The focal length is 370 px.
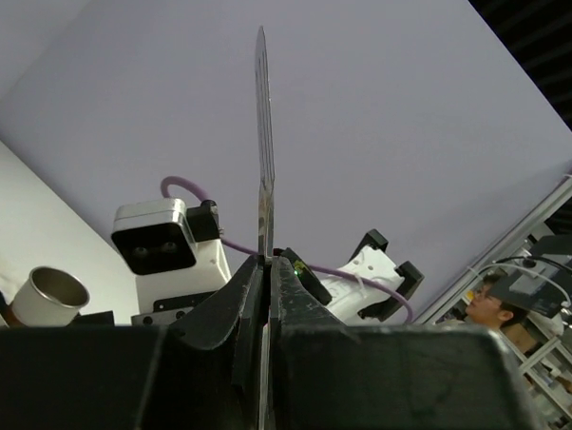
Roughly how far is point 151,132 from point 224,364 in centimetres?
85.1

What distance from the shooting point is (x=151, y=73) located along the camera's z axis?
0.81 metres

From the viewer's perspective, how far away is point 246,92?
2.702 ft

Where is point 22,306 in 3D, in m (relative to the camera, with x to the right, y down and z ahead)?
(-0.314, 0.109, 0.432)

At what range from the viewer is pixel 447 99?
837 mm

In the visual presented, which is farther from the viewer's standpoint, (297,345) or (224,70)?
(224,70)

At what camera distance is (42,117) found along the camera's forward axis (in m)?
0.82

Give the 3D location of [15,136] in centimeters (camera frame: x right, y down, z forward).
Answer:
(-60.5, -17.5, 81.9)

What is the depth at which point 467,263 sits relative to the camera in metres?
0.89

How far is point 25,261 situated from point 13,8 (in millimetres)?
458

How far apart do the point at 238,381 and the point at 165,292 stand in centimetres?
18.5

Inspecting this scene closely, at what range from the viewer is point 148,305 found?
0.24 m

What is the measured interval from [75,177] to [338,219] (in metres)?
0.61

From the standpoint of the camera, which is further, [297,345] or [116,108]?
[116,108]

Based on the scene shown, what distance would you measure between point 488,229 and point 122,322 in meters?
0.82

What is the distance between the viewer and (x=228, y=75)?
2.685 ft

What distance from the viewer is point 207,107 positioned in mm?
825

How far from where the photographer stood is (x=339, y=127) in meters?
0.84

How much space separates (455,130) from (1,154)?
0.99 metres

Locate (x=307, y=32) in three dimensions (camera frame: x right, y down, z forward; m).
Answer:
(0.046, -0.395, 0.812)

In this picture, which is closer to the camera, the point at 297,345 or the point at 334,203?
the point at 297,345
